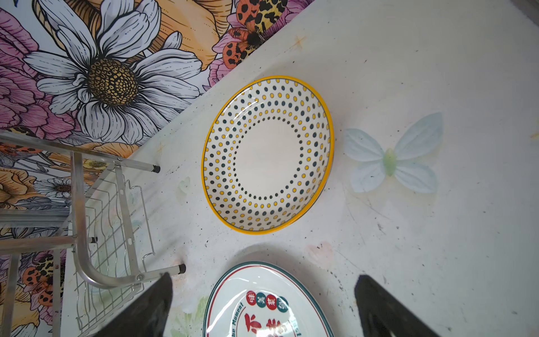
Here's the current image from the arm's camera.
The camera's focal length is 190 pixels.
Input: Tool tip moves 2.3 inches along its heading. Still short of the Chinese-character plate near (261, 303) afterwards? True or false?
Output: true
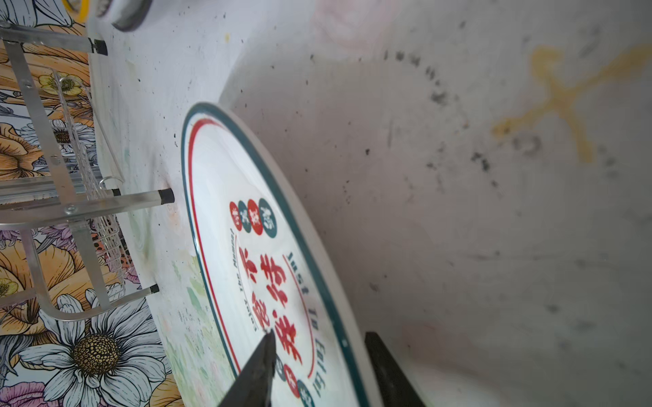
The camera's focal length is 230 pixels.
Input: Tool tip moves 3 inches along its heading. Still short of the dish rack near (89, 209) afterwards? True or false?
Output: true
